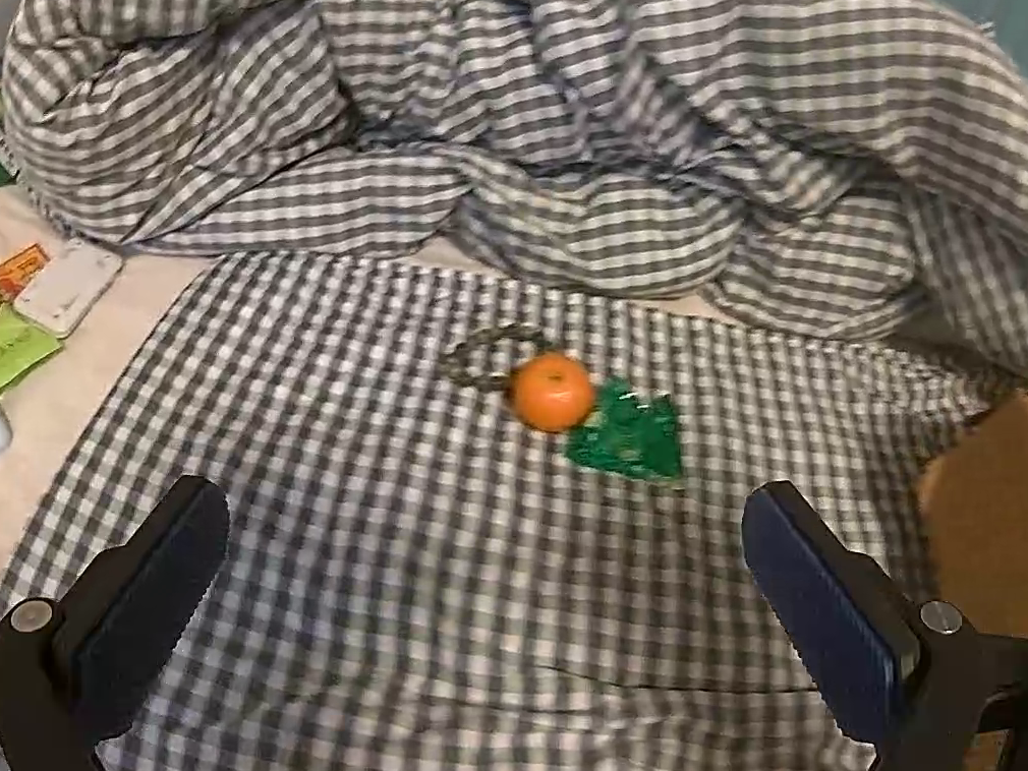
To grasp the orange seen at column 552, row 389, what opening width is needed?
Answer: 59 mm
